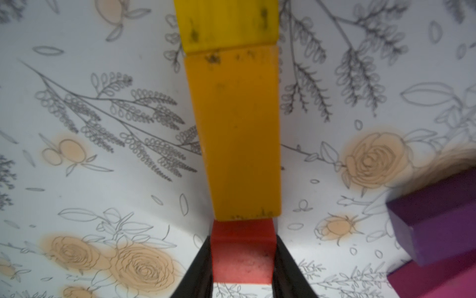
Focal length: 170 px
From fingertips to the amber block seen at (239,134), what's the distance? 0.066 meters
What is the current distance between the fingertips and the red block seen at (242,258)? 0.016 meters
